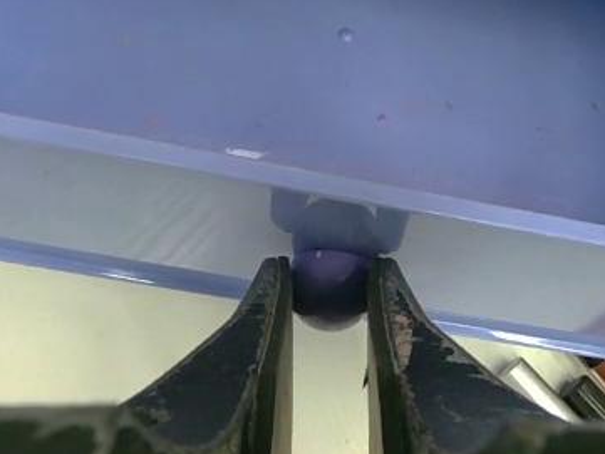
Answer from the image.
what is distance of the spot at pixel (62, 134) to the camera
Answer: 122 millimeters
Say the depth of the spot at pixel (429, 225).
Answer: 133 millimeters
Along the viewing direction, how far away is the spot at pixel (523, 2)?
Answer: 225 millimeters
Identify the one closer to the camera: the spot at pixel (453, 29) or the spot at pixel (134, 304).
Answer: the spot at pixel (453, 29)
How far does the camera sit from the spot at pixel (548, 96)?
Answer: 215 millimeters
